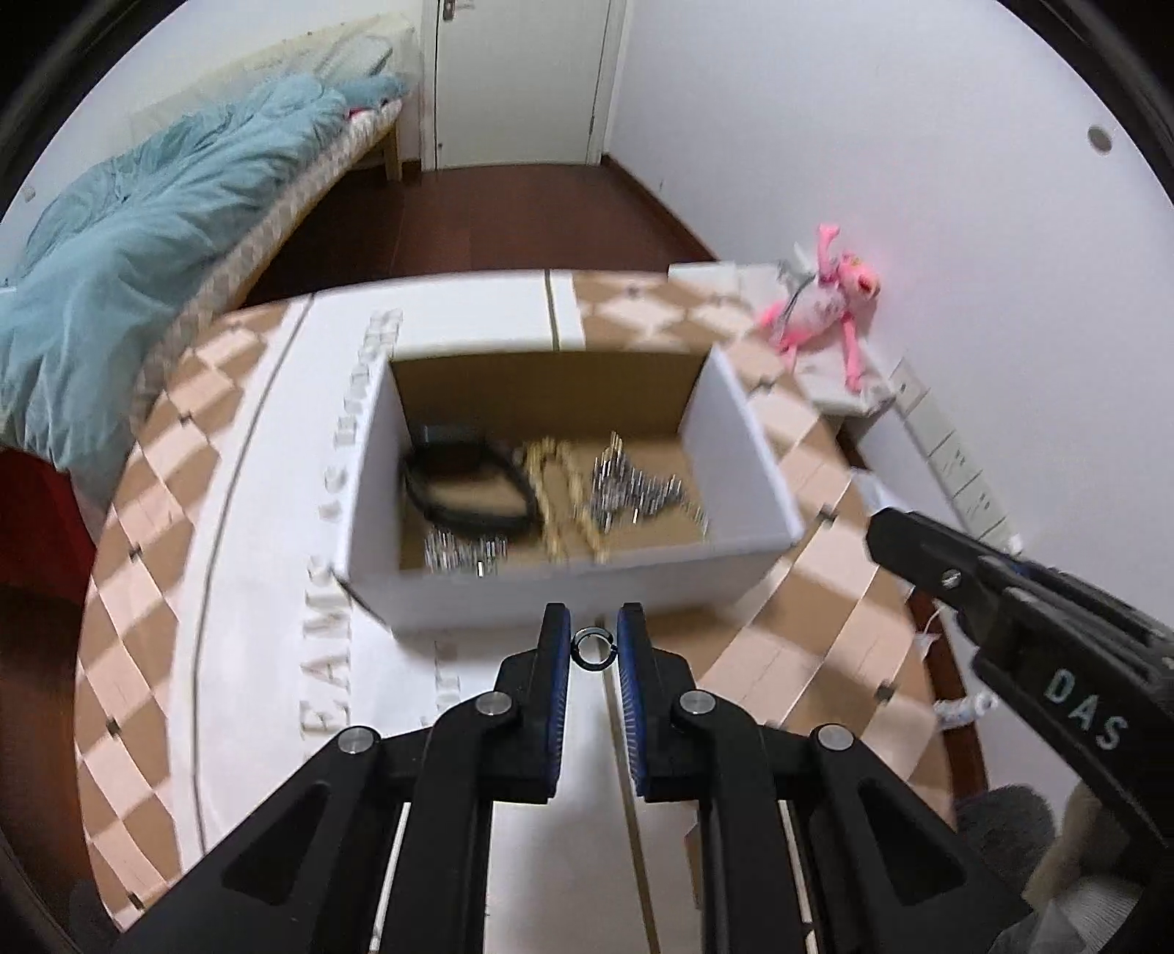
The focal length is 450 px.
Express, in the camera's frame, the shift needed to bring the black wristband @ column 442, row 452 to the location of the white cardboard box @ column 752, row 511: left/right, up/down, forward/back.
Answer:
right by 15.7 centimeters / down by 3.1 centimeters / back by 2.5 centimeters
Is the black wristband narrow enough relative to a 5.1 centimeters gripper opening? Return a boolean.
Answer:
false
